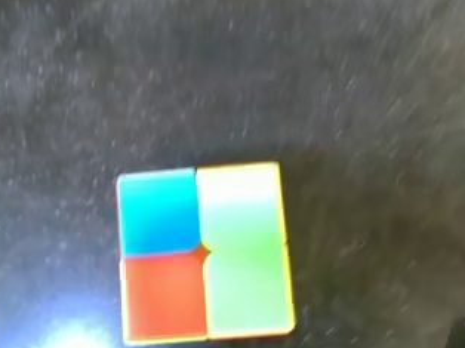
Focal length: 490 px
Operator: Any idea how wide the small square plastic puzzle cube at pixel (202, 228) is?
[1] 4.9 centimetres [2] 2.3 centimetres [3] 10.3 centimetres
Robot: 1
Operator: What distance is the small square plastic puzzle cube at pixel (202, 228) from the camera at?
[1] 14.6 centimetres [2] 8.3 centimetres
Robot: 1
